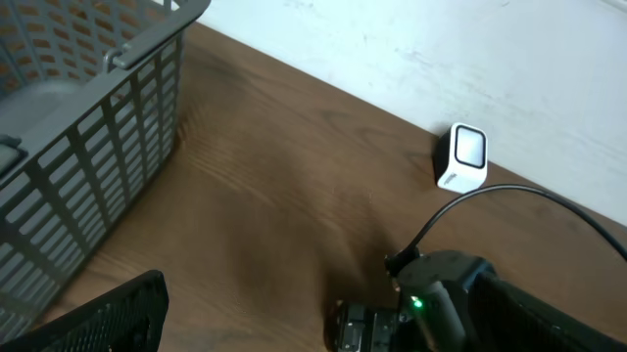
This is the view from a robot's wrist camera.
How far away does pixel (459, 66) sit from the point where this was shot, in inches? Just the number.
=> 24.2
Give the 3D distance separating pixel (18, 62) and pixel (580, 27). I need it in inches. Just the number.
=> 33.4
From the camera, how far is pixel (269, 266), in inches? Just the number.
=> 18.2
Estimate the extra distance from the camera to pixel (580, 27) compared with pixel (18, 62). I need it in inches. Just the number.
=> 3.4
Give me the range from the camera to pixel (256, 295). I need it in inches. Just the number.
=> 17.1
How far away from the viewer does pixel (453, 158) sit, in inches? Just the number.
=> 24.4
